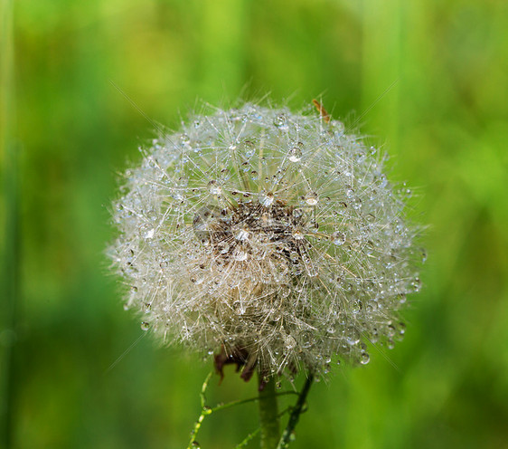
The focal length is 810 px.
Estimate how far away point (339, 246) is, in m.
0.113
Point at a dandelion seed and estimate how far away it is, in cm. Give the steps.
Pixel: (266, 242)
Edges: (117, 201), (420, 285)
Size in pixels = √((420 − 117)² + (285 − 201)²) = 314 px
Real size ≈ 4.4 cm
Depth = focal length × real size ÷ size in pixels = 810 × 4.4 ÷ 314 = 11.4 cm
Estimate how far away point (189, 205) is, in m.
0.114
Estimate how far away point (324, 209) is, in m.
0.112
